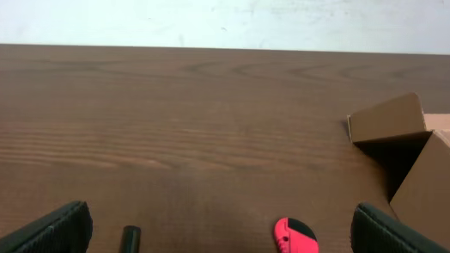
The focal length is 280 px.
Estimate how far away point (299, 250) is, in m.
0.233
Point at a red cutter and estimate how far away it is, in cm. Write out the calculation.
Pixel: (294, 235)
Edges: (280, 251), (316, 241)
Apparent size = √((316 - 280)² + (251 - 241)²) = 37 px
Real size ≈ 3.3 cm
Depth = focal length × real size / apparent size = 280 × 3.3 / 37 = 25.0 cm
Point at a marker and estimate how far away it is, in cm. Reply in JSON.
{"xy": [128, 252], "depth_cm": 23.0}
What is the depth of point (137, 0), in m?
0.526
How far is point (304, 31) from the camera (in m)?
0.559
